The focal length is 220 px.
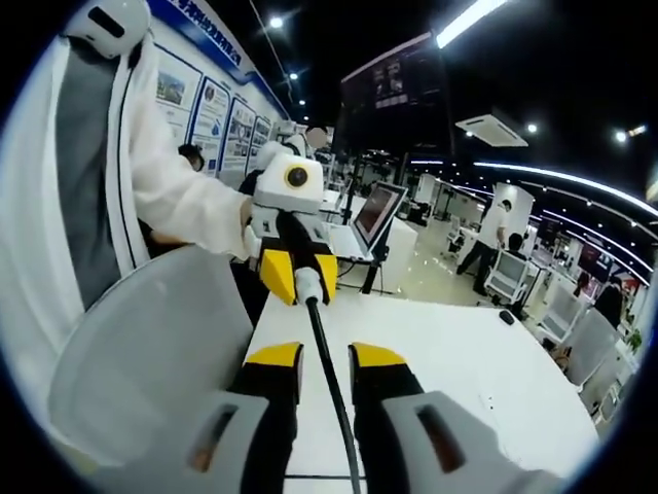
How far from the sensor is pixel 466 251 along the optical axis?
11.704ft

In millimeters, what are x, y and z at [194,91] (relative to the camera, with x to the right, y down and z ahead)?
(-1180, -1390, 1263)

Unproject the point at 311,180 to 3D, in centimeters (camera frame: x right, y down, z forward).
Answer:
(-1.9, -7.6, 23.4)

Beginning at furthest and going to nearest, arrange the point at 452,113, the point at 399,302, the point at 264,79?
1. the point at 264,79
2. the point at 399,302
3. the point at 452,113

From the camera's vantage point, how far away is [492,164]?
3.650 meters

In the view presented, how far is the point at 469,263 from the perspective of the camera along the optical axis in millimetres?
3257

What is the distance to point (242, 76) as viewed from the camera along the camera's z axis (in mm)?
1860

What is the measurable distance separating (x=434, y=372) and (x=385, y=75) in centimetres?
89.8

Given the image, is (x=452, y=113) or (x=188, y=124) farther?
(x=188, y=124)

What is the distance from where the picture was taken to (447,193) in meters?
5.050

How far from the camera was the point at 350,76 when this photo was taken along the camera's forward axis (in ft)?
2.356

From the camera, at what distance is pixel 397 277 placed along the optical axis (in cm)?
223.4

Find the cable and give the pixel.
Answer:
[331, 382]

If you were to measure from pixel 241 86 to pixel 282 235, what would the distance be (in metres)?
2.889

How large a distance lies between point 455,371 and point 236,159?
3196 millimetres

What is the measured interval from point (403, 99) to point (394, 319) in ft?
2.247

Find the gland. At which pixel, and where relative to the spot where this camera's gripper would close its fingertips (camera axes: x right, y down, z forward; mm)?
[306, 287], offset (-19, -33, 29)

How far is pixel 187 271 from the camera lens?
12.31 inches

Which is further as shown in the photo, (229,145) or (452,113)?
(229,145)
